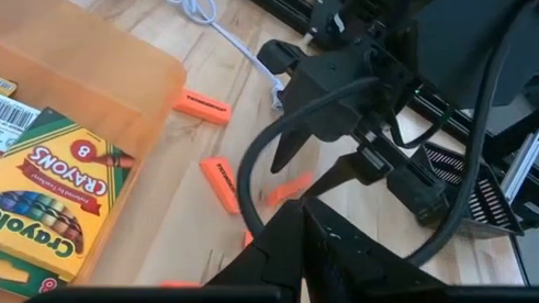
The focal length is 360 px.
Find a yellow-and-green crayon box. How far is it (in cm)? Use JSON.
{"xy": [33, 210], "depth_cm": 20.9}
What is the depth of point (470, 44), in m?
0.169
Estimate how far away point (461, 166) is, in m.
0.511
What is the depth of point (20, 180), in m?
0.213
